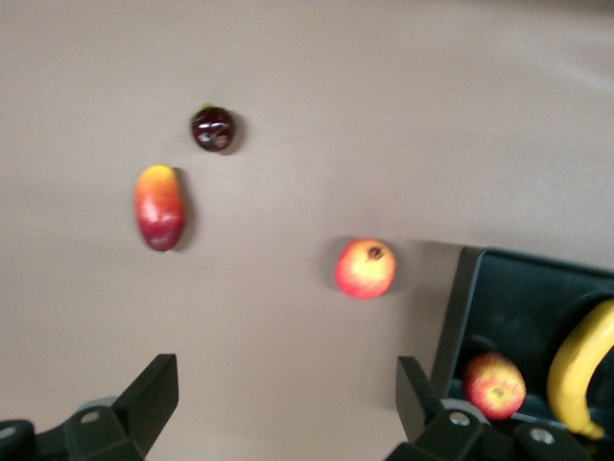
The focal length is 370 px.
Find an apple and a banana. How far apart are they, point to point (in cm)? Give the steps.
Apple: pixel (366, 269), depth ≈ 44.9 cm
Banana: pixel (589, 341), depth ≈ 45.8 cm
Offset across the image ≈ 29.4 cm
Depth offset = 45.8 − 44.9 = 0.9 cm
Total distance = √(offset across the image² + depth offset²) = √(29.4² + 0.9²) = 29.4 cm
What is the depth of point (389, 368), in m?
0.53
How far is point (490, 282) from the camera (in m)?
0.50
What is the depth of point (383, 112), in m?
0.50
